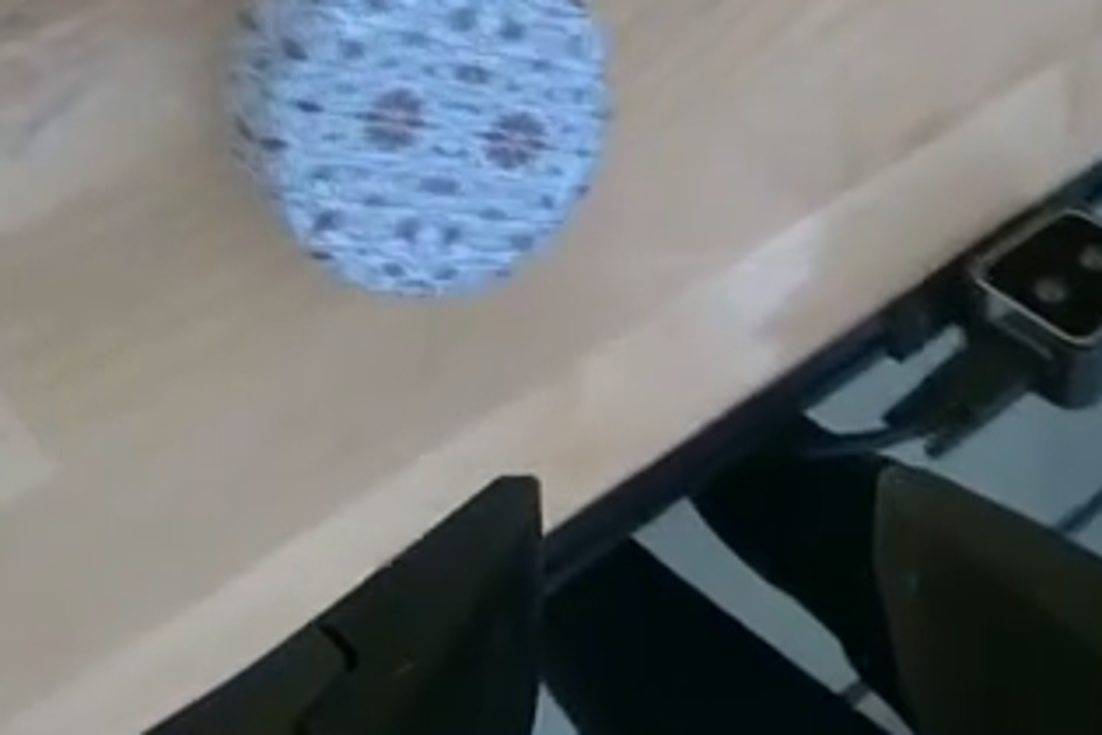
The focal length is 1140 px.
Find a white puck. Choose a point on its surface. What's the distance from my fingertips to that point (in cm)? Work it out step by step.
Where the fingertips would meet: pixel (703, 510), depth ~ 11.0 cm
White puck: pixel (421, 106), depth ~ 17.6 cm
Forward = object depth - fingertip depth = 17.6 - 11.0 = 6.6 cm
Right of the fingertips ~ -3.8 cm
Down from the fingertips ~ -5.1 cm
Straight-line distance = sqrt(forward**2 + right**2 + down**2) = sqrt(6.6**2 + (-3.8)**2 + (-5.1)**2) = 9.2 cm
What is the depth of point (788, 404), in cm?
32.7
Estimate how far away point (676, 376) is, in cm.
30.0
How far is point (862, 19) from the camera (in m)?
0.28
